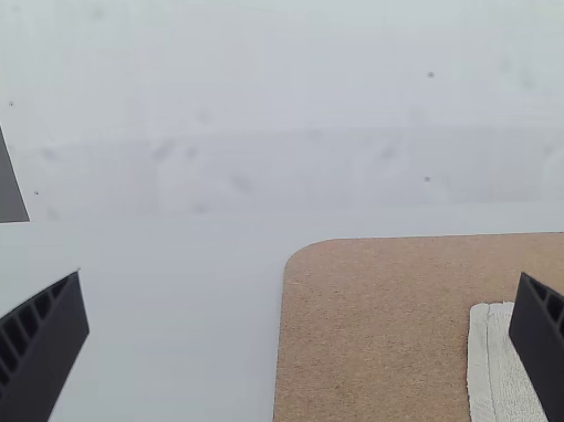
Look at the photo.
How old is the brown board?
The photo can't show how old the brown board is.
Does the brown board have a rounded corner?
Yes, the brown board has a rounded corner.
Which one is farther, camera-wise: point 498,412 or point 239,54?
Point 239,54, I'd say.
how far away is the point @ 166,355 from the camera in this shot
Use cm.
I'd estimate 37.5 cm.
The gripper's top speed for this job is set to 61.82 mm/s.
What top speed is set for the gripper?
The gripper's top speed is set to 61.82 mm/s.
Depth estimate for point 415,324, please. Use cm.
Its depth is about 37.8 cm.
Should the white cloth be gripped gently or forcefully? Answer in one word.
Gently
